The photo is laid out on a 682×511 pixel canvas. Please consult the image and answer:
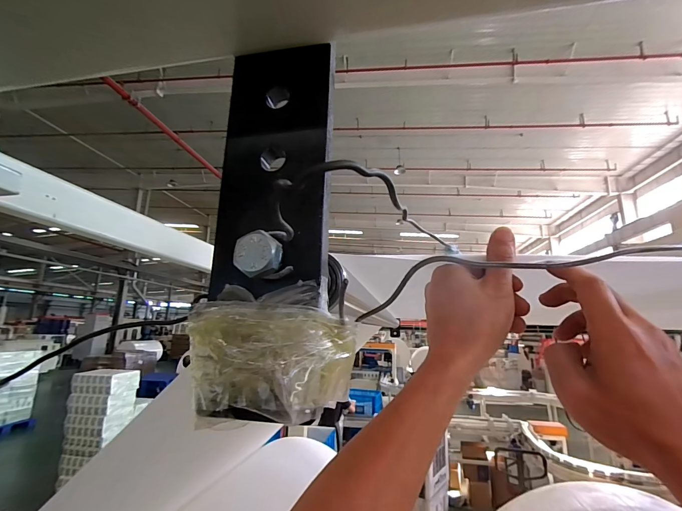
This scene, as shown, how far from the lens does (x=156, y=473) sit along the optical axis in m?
1.23

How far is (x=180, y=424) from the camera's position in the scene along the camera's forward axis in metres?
1.33

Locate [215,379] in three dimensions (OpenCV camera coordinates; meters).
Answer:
(-0.068, 0.067, 0.182)

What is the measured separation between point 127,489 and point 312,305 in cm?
141.3

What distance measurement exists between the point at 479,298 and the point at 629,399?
4.12 inches

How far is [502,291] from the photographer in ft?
0.87

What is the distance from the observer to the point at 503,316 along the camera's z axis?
25.7 centimetres

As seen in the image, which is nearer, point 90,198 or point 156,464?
point 90,198

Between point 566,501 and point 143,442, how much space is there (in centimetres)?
201.8

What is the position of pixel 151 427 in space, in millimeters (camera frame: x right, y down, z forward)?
(-685, 625, 1221)

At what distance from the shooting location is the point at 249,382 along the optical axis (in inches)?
6.88

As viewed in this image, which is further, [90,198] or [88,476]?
[88,476]

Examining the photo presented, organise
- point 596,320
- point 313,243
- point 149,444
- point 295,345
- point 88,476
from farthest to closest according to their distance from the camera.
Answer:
1. point 149,444
2. point 88,476
3. point 596,320
4. point 313,243
5. point 295,345

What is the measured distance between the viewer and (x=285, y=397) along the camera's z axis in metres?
0.17

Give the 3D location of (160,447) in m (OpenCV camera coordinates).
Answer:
(-0.665, 0.709, 1.244)

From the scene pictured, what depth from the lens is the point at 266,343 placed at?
0.581 feet

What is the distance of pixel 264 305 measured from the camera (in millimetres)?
191

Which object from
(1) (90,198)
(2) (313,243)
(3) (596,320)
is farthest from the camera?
(1) (90,198)

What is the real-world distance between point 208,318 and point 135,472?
1.36m

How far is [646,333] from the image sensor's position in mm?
220

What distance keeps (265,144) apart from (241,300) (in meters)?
0.10

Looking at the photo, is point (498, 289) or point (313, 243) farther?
point (498, 289)
